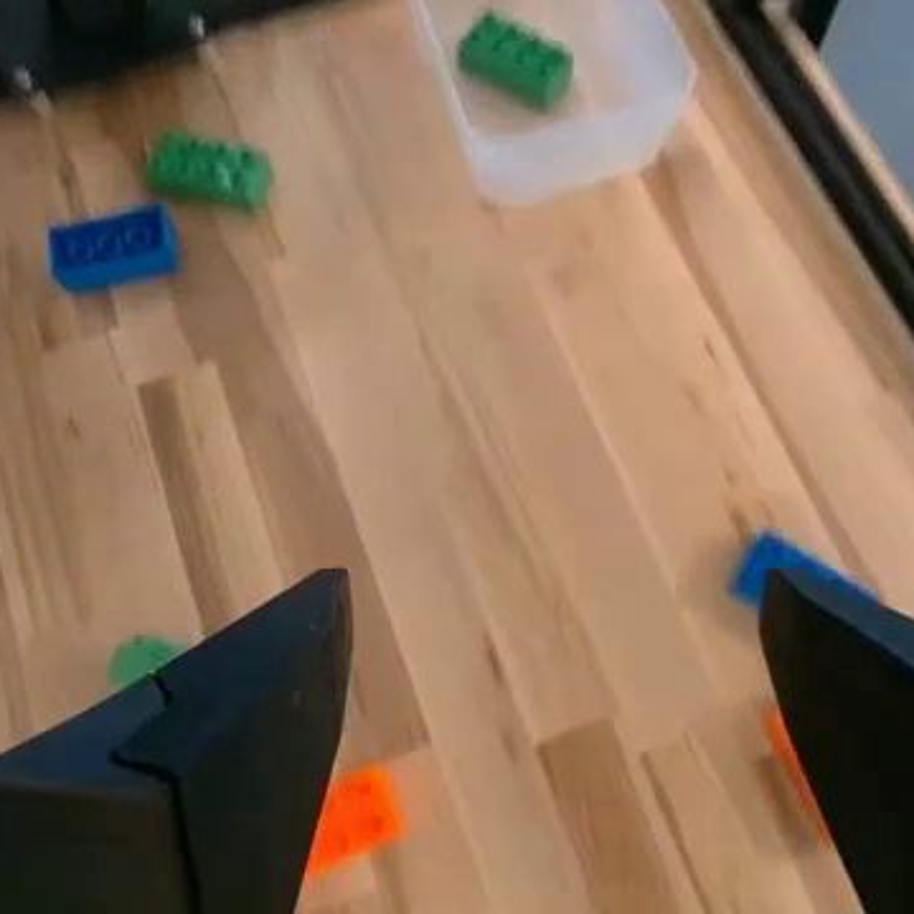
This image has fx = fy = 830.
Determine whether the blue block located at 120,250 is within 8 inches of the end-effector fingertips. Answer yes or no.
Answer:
No.
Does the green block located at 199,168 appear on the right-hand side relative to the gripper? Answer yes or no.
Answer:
No.
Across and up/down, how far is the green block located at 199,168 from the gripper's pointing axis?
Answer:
7.0 inches to the left, 1.9 inches up.
